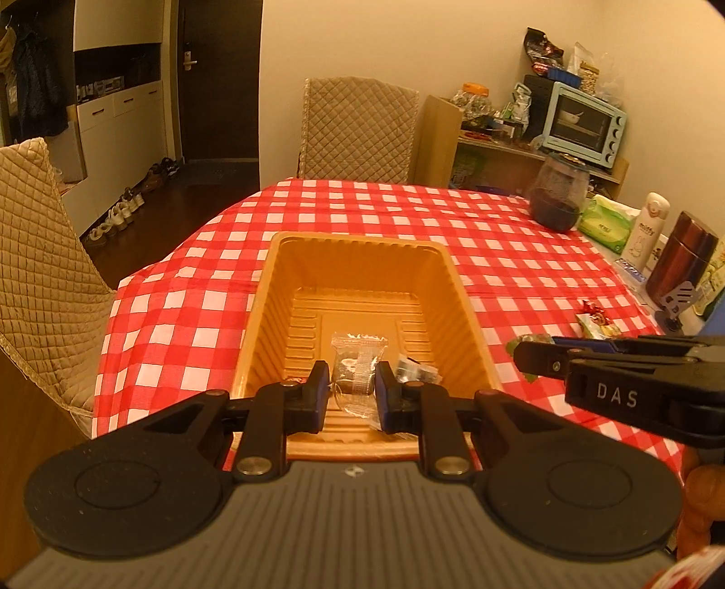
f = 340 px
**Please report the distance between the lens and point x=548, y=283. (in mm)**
493 millimetres

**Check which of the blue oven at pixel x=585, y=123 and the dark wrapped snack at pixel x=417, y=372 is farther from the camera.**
the blue oven

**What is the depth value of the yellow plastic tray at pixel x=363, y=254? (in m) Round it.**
0.41 metres

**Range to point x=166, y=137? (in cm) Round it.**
261 centimetres

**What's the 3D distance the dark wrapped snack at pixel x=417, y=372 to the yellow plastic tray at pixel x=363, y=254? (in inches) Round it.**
7 inches

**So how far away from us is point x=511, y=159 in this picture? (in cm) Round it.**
143 centimetres

